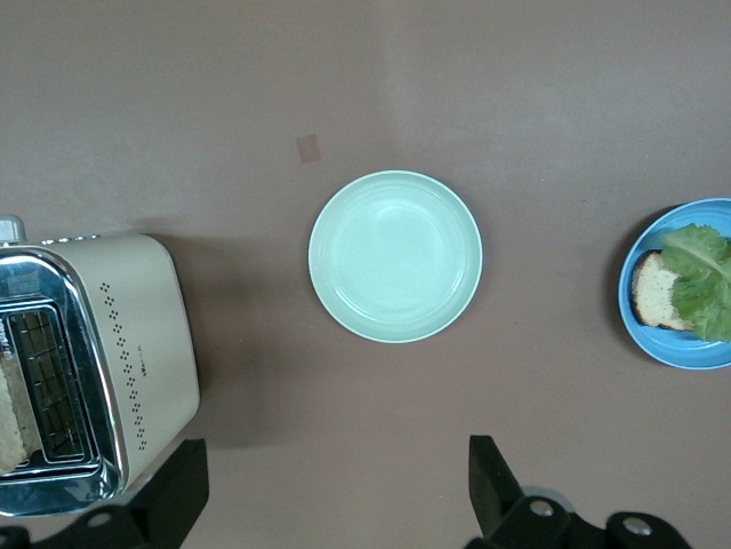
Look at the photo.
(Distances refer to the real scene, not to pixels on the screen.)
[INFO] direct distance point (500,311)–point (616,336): 14.5 centimetres
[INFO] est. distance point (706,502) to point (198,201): 74.7 centimetres
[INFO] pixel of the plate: (685,349)
